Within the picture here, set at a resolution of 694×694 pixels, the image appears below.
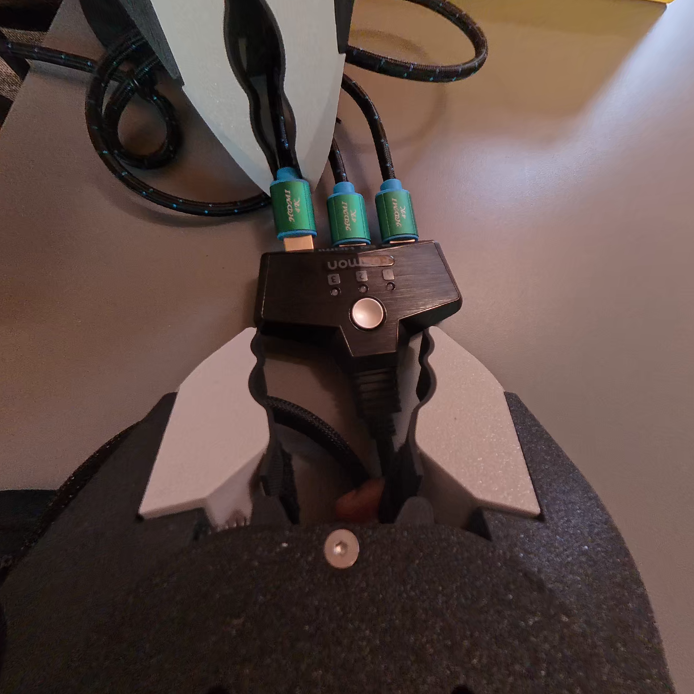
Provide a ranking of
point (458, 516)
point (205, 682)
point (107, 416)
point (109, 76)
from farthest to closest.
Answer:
point (109, 76) > point (107, 416) > point (458, 516) > point (205, 682)

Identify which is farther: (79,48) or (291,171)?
(79,48)

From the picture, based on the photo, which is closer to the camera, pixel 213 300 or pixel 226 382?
pixel 226 382

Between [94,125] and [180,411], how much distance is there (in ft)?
0.527

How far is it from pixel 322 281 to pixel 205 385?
0.068 meters

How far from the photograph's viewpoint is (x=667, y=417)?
0.158 m

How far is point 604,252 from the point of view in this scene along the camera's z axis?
179mm

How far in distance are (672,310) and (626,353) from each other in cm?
4.5

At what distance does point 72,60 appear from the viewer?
0.161m

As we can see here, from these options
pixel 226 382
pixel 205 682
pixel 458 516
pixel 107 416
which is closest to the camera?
pixel 205 682

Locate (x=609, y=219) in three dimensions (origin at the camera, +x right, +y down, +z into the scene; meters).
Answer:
(0.165, -0.081, 0.184)

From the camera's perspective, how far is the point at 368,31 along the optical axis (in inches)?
7.84

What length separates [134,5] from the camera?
0.334 ft

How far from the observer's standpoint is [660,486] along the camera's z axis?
0.150m

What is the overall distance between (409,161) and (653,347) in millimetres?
179

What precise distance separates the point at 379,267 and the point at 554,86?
8.12 inches

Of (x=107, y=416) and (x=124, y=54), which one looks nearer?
(x=107, y=416)

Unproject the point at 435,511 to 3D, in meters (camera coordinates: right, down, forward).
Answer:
(0.021, 0.040, 0.071)

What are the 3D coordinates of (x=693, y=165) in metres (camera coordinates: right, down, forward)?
(0.238, -0.125, 0.201)

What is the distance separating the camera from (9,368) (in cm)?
13.2

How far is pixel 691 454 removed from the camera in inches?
6.10

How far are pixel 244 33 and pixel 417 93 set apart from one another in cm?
10.7

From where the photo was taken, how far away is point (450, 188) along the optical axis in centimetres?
17.8
